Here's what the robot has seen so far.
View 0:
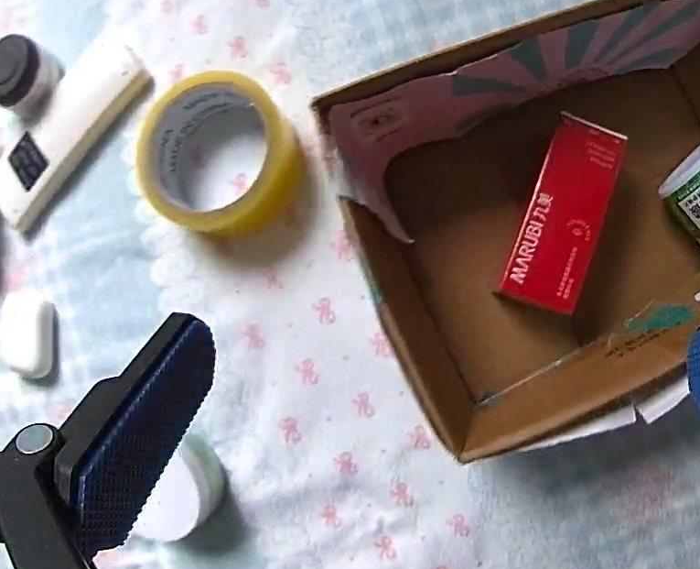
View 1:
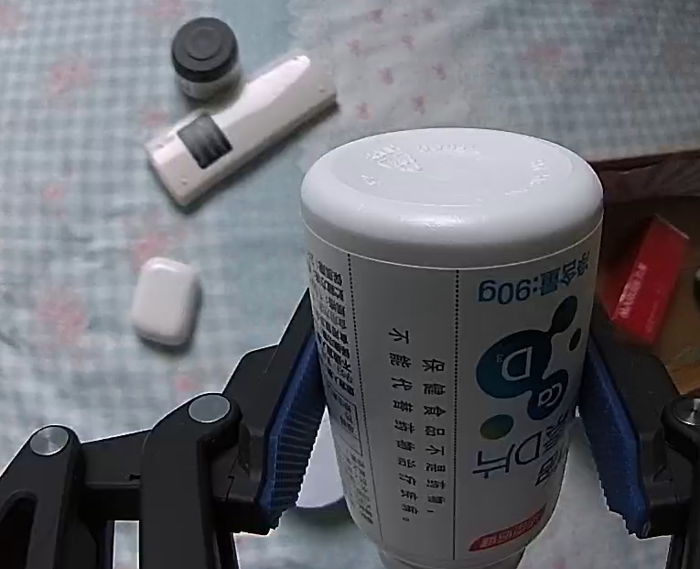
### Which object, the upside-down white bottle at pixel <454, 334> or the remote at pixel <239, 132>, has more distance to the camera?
remote

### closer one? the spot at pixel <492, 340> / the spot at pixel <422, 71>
spot at pixel <492, 340>

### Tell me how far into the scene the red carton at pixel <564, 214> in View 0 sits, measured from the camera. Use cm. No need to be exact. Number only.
28

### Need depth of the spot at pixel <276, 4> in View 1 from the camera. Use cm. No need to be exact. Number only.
45

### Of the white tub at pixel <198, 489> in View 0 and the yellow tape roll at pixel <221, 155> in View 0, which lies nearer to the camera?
white tub

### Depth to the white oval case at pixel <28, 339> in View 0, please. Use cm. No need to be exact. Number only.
35

